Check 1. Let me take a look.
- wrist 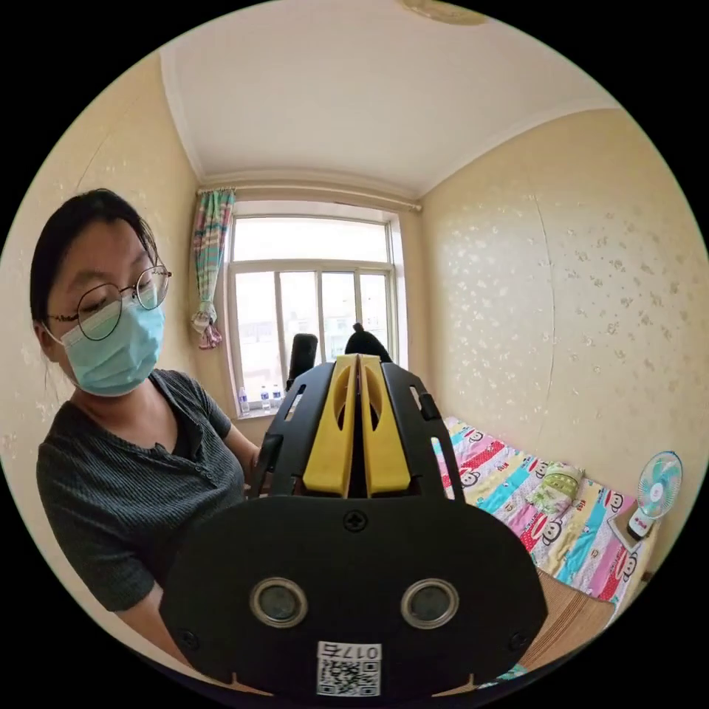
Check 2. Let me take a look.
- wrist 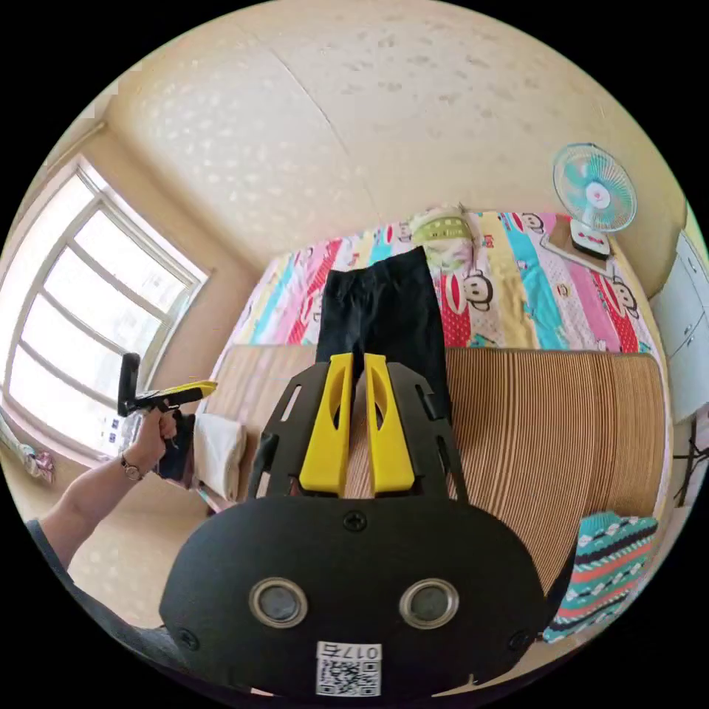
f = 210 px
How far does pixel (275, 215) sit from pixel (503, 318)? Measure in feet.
About 4.6 ft
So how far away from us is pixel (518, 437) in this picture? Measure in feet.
About 1.2 ft
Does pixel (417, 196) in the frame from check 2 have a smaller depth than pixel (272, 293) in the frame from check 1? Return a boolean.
True
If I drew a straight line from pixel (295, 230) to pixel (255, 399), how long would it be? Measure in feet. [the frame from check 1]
About 5.9 ft
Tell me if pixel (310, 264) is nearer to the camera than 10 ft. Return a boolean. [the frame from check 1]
True
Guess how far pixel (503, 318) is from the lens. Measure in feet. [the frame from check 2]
About 1.7 ft
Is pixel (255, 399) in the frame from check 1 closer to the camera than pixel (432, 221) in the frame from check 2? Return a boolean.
False
